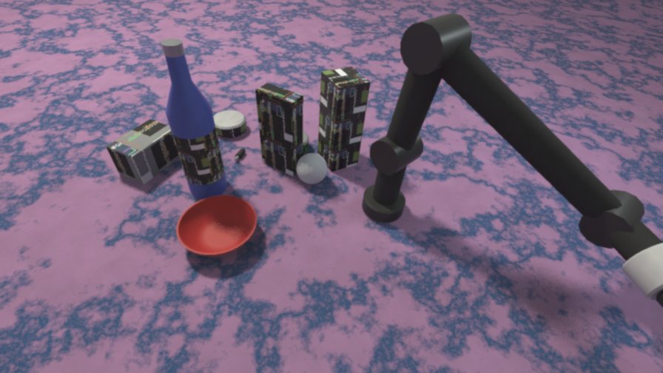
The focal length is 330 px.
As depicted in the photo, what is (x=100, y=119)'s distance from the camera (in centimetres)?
86.1

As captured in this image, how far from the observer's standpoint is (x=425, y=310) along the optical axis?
0.540 metres

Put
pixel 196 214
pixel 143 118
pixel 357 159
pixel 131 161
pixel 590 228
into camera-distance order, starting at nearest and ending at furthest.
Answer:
1. pixel 590 228
2. pixel 196 214
3. pixel 131 161
4. pixel 357 159
5. pixel 143 118

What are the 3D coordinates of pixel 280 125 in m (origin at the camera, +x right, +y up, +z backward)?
(-0.104, 0.123, -0.676)

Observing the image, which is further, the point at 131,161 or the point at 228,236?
the point at 131,161

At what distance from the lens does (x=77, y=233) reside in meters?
0.603

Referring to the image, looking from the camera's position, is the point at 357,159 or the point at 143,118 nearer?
the point at 357,159

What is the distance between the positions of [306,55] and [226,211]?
0.803 meters

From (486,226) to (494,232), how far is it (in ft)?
0.062

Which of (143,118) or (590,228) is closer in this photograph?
(590,228)

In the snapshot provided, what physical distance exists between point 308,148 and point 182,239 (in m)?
0.366

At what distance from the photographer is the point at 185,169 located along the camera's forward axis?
0.637m

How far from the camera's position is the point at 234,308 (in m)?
0.521

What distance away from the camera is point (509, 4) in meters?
1.957

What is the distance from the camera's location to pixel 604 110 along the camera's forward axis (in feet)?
3.536

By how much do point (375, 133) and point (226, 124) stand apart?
1.258 ft

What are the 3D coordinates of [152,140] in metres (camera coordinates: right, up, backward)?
(-0.371, 0.094, -0.691)

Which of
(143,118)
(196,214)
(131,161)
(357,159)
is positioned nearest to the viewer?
(196,214)

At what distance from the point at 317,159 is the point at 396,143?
200mm

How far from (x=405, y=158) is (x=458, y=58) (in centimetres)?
17.9

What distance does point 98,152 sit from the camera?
0.768 meters

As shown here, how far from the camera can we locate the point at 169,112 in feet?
1.831

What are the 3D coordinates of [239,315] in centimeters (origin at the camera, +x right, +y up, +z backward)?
(-14.2, -19.8, -51.3)
